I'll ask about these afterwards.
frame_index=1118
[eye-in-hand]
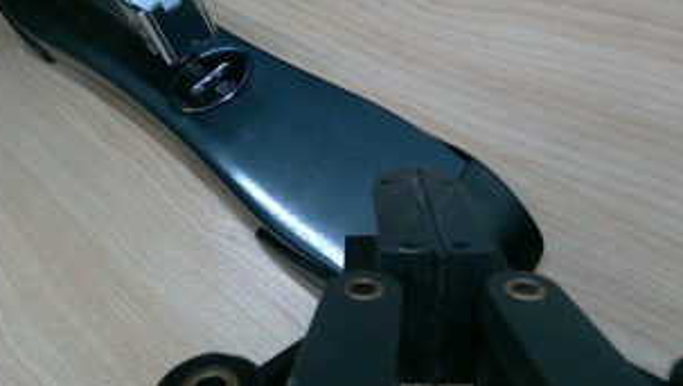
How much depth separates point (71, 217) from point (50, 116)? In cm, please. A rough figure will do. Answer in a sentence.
Measured from the camera, point (50, 116) sits behind point (71, 217) by 3 cm.
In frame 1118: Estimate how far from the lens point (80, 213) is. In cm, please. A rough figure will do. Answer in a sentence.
Relative to the camera, point (80, 213) sits at a depth of 16 cm.
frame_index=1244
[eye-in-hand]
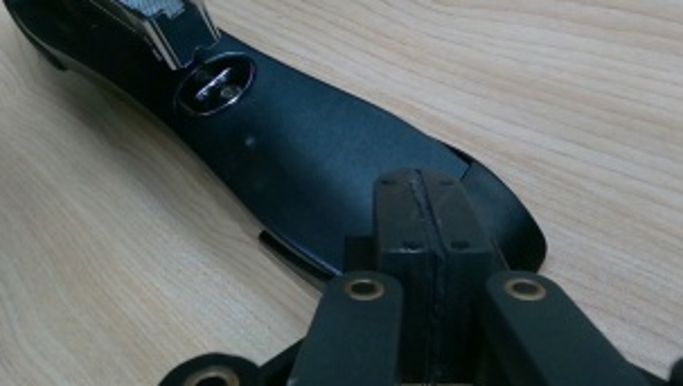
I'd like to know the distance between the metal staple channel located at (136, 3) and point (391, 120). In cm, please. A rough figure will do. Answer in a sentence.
Measured in 3D, the distance from the metal staple channel located at (136, 3) to point (391, 120) is 8 cm.
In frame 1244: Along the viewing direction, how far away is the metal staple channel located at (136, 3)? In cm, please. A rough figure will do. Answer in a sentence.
Measured from the camera, the metal staple channel located at (136, 3) is 14 cm away.
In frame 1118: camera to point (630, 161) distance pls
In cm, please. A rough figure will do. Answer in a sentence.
Point (630, 161) sits 13 cm from the camera.
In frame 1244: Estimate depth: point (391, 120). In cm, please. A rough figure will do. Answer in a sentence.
Along the camera's viewing axis, point (391, 120) is 13 cm out.
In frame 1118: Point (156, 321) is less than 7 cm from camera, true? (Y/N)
N
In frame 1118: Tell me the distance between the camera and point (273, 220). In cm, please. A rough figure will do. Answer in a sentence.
The distance between the camera and point (273, 220) comes out to 13 cm.
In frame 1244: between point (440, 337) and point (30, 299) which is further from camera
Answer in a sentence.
Of the two, point (440, 337) and point (30, 299), the farther is point (30, 299).
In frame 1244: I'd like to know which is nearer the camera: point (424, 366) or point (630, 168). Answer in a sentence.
From the camera's viewpoint, the closer of point (424, 366) and point (630, 168) is point (424, 366).
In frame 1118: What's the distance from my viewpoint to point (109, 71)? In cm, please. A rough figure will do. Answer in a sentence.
The distance between the camera and point (109, 71) comes out to 17 cm.
